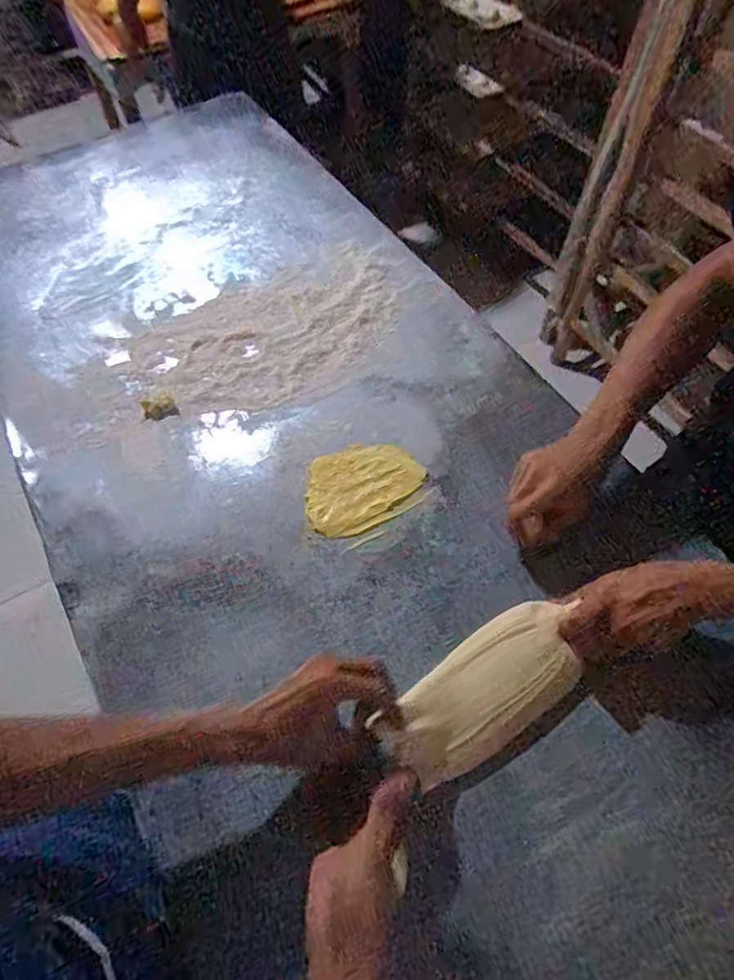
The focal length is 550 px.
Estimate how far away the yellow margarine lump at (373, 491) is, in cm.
62.1
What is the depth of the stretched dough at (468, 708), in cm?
49.7
